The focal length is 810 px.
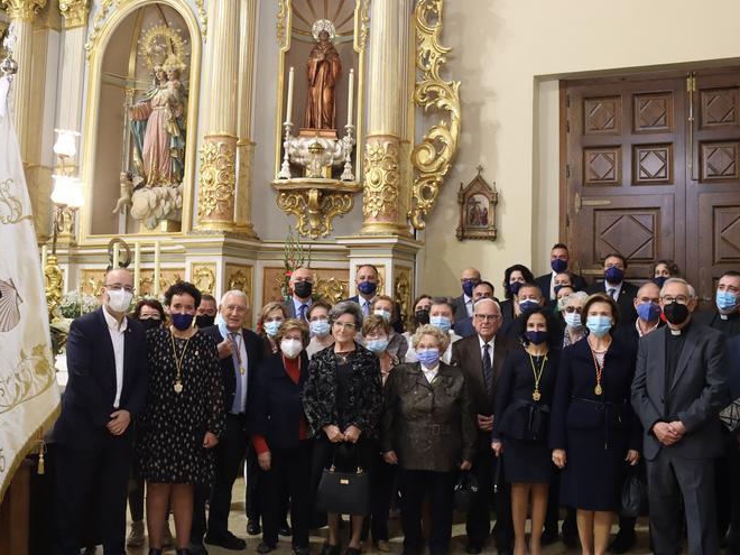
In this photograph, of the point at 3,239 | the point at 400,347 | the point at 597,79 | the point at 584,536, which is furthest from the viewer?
the point at 597,79

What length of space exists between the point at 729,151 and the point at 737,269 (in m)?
1.15

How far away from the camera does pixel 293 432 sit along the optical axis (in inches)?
192

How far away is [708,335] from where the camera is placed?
4.44 m

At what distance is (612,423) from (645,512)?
58cm

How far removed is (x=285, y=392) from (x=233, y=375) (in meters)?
0.36

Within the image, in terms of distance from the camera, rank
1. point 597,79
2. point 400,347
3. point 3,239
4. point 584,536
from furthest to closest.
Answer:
1. point 597,79
2. point 400,347
3. point 584,536
4. point 3,239

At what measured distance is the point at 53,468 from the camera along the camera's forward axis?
14.5ft

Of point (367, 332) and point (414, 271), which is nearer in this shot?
point (367, 332)

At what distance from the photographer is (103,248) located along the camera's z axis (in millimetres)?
9610

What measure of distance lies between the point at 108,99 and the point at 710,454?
8297 millimetres

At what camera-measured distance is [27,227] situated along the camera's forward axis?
157 inches

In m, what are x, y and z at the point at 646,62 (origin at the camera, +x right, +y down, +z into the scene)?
(2.71, -2.11, 7.89)

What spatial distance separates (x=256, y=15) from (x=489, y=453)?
575 centimetres

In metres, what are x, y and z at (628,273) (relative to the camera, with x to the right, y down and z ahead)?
(2.60, -0.05, 8.12)

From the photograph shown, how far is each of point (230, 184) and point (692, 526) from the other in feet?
18.5

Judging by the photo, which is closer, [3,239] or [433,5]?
[3,239]

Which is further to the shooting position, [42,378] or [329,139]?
[329,139]

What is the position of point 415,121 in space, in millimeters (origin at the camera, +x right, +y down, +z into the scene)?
(485, -1662, 8627)

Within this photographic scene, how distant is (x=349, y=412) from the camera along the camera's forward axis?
4.77 meters

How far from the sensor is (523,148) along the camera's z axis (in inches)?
327

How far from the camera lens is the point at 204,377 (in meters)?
4.61

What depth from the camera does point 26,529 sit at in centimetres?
398
